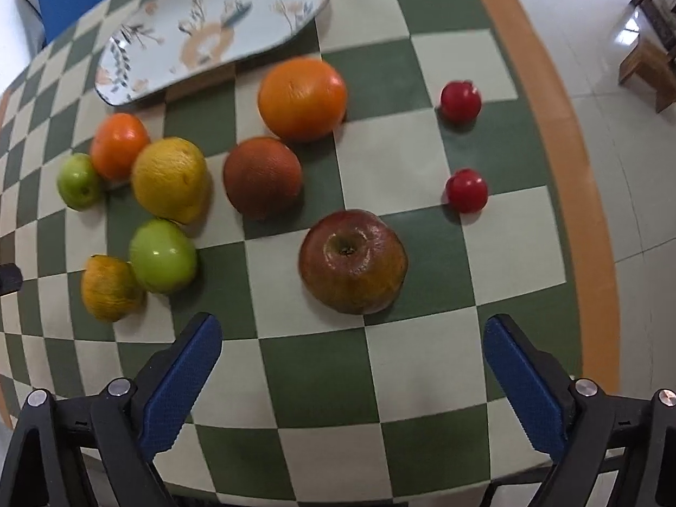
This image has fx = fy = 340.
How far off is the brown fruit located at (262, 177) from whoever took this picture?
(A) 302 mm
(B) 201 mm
B
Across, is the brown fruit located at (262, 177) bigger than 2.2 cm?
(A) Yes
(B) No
A
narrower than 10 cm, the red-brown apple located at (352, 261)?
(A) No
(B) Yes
B
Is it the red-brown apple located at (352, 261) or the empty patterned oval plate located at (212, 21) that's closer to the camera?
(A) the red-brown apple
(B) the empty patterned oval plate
A
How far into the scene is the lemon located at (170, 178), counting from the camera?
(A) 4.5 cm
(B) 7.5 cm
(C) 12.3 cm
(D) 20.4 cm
D
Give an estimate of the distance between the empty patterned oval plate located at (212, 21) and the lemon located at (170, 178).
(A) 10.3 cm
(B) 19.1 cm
B
